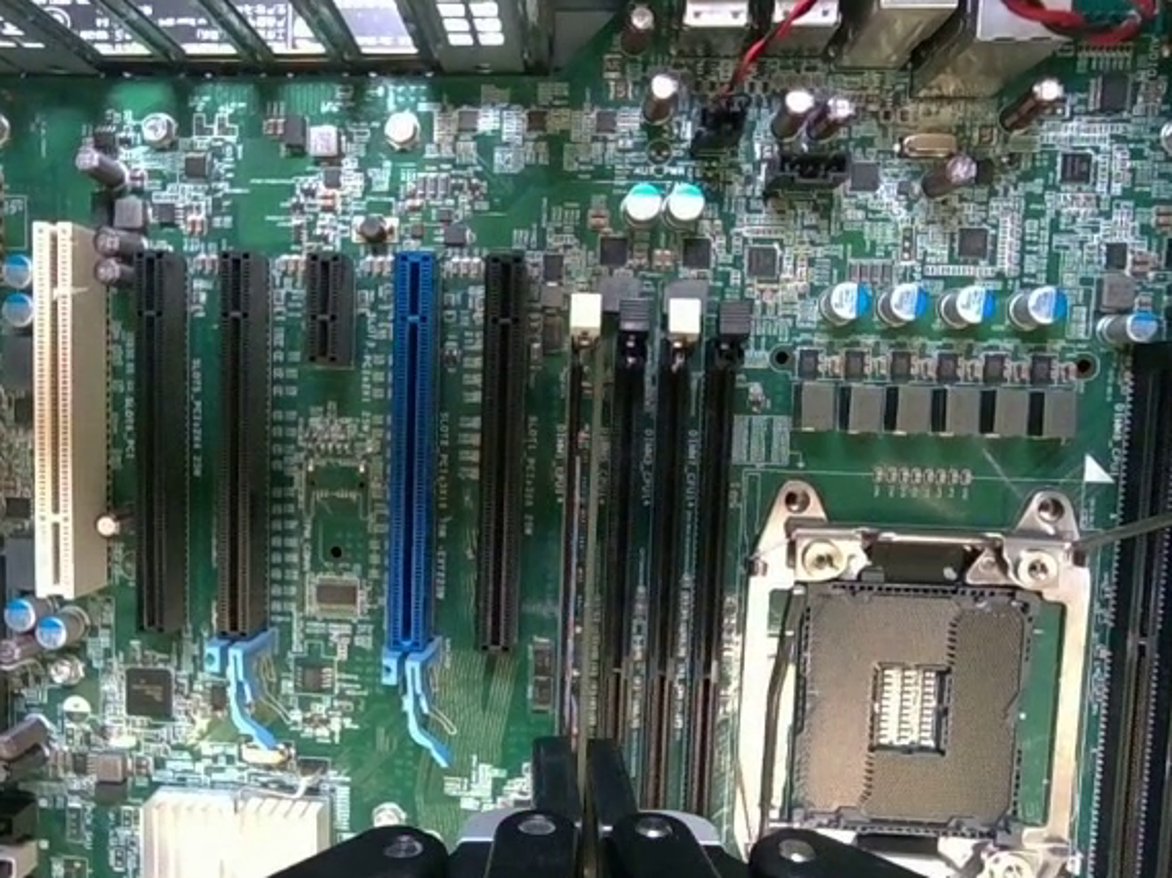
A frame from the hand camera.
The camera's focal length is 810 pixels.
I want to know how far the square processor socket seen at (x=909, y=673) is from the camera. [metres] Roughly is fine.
About 0.19 m.
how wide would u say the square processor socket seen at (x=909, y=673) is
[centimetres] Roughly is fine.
About 5 cm.
